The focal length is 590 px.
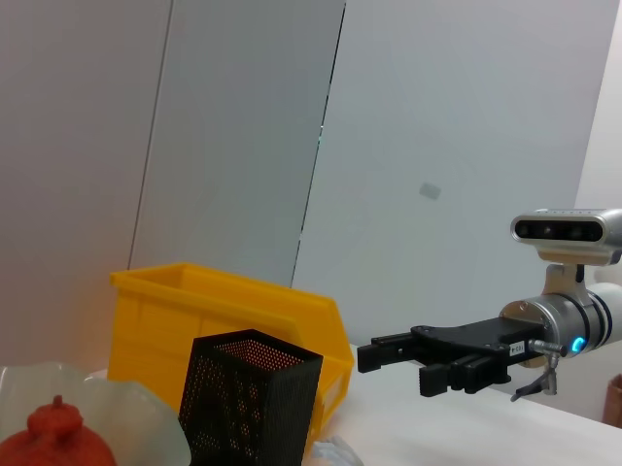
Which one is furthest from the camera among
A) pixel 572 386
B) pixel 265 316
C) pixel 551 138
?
pixel 572 386

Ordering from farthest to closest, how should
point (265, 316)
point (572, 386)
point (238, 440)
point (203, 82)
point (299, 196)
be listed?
point (572, 386)
point (299, 196)
point (203, 82)
point (265, 316)
point (238, 440)

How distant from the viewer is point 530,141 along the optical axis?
864 millimetres

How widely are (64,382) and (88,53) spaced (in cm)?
28.5

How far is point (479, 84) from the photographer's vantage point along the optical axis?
888 mm

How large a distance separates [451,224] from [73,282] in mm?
562

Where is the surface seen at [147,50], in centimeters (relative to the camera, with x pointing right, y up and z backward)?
(-15.6, 18.4, -59.4)

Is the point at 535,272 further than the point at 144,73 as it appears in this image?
Yes

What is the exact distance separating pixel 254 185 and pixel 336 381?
0.351 meters

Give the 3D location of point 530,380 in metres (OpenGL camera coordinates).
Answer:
(0.330, -0.212, -0.874)

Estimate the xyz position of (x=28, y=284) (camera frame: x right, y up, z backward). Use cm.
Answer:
(-24.2, -4.3, -52.5)

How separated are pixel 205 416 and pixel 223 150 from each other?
0.412m

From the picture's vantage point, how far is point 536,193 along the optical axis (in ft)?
2.830

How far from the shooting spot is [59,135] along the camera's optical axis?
0.521 meters

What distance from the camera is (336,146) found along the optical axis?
971 mm

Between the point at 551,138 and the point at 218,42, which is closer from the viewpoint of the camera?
the point at 218,42

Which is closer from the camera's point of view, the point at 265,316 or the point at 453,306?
the point at 265,316

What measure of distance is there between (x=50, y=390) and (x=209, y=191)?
1.106 ft

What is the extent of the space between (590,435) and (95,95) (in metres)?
0.676

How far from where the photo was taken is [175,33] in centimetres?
62.5

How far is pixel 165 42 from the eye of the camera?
0.616 metres

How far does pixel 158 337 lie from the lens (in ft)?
1.764

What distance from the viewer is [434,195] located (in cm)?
91.5
